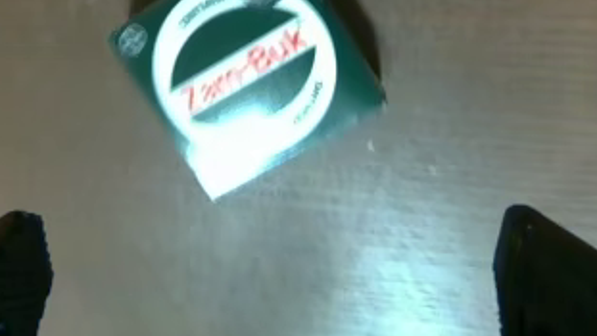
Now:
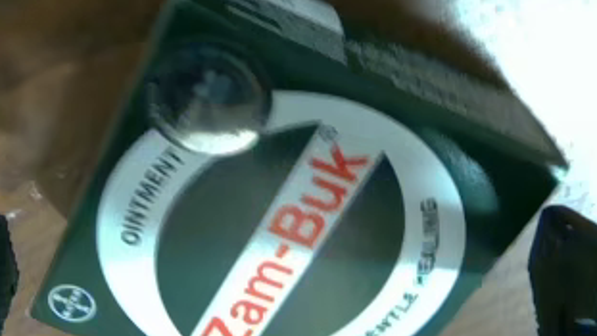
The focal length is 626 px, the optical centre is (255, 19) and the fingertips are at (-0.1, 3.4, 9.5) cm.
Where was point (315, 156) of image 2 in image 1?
[287, 29]
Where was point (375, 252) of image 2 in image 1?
[282, 93]
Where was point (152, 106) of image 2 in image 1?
out of view
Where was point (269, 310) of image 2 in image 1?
[218, 97]
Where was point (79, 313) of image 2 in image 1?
[130, 49]
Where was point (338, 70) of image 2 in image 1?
[318, 1]
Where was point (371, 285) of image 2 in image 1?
[270, 110]
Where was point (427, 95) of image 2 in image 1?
[345, 36]
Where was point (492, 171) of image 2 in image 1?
[353, 85]
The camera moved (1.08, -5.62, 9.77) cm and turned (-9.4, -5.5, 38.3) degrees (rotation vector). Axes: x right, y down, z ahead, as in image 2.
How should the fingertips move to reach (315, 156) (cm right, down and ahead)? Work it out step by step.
Match in image 1: (287, 29)
Lens distortion: small
Without the rotation = (287, 29) rotated by (9.4, 5.5, -38.3) degrees = (310, -110)
Parallax in y = -110 - 156 = -266 px
Pixels from centre = -110 - 19 = -129 px
Depth = (focal length * move down - pixels from centre * move ahead) / parallax = (626 * (-5.62) - (-129) * 9.77) / (-266) = (-3518.12 - (-1260.33)) / (-266) = -2257.79 / (-266) = 8.5 cm
Right of the camera = (x - centre x) * depth / focal length = (315 - 255) * 8.5 / 626 = 0.8 cm
Down from the camera = (y - centre y) * depth / focal length = (156 - 19) * 8.5 / 626 = 1.9 cm
Offset = (right, down, depth) - fingertips = (0.8, 1.9, 8.5) - (-0.1, 3.4, 9.5) = (0.9, -1.5, -1.0) cm
Is that point where the fingertips would close? no
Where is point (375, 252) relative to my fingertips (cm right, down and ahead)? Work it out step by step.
Match in image 1: (282, 93)
Lens distortion: small
Without the rotation = (282, 93) rotated by (9.4, 5.5, -38.3) degrees = (345, -55)
Parallax in y = -55 - 252 = -307 px
Pixels from centre = -55 - 19 = -74 px
Depth = (focal length * move down - pixels from centre * move ahead) / parallax = (626 * (-5.62) - (-74) * 9.77) / (-307) = (-3518.12 - (-722.98)) / (-307) = -2795.14 / (-307) = 9.1 cm
Right of the camera = (x - centre x) * depth / focal length = (375 - 255) * 9.1 / 626 = 1.7 cm
Down from the camera = (y - centre y) * depth / focal length = (252 - 19) * 9.1 / 626 = 3.4 cm
Offset = (right, down, depth) - fingertips = (1.7, 3.4, 9.1) - (-0.1, 3.4, 9.5) = (1.8, 0.0, -0.4) cm
Is that point where the fingertips would close? yes
